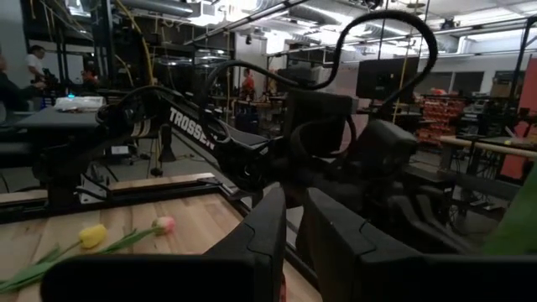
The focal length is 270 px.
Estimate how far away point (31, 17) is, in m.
4.248
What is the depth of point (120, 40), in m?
1.190
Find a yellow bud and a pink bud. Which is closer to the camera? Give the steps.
Yellow bud: at (92, 235), depth ≈ 48.6 cm
Pink bud: at (164, 222), depth ≈ 56.2 cm
Comparison: 48.6 < 56.2
Answer: yellow bud
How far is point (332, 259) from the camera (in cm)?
7.4
